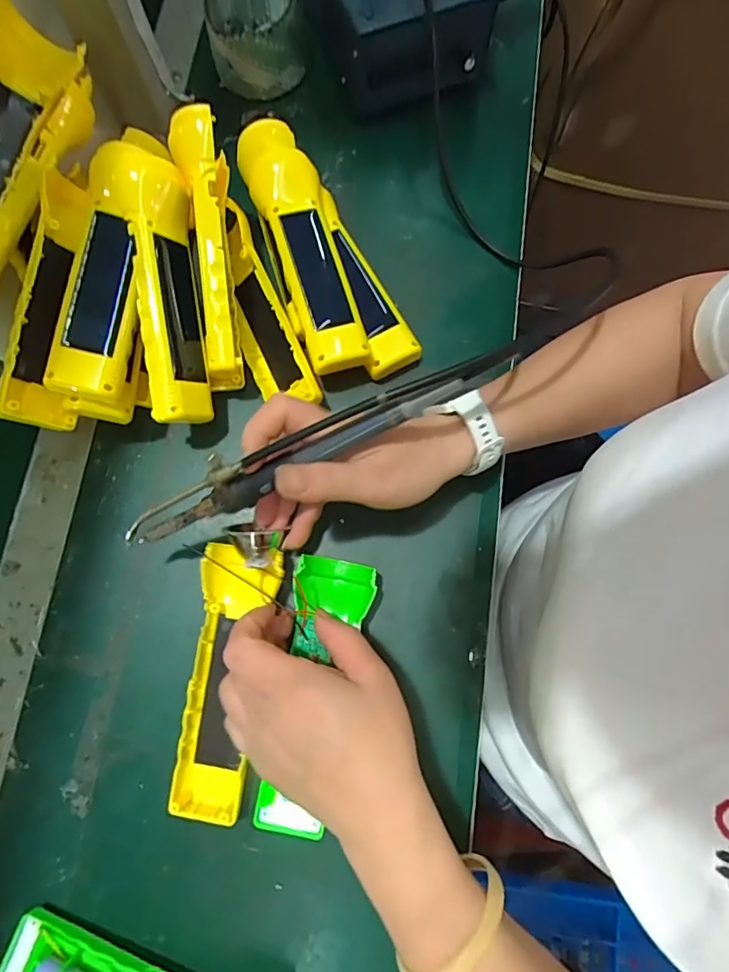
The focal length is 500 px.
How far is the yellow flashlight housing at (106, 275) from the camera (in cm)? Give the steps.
Edge pixels: (127, 128), (106, 420)
True size ≈ 19.0 cm
Apparent size = √((127 - 106)² + (420 - 128)²) = 293 px
Depth = focal length · true size / apparent size = 500 · 19.0 / 293 = 32.4 cm
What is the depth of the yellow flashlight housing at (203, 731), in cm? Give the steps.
Edge pixels: (236, 547), (184, 819)
True size ≈ 17.5 cm
Apparent size = √((236 - 184)² + (819 - 547)²) = 277 px
Depth = focal length · true size / apparent size = 500 · 17.5 / 277 = 31.6 cm
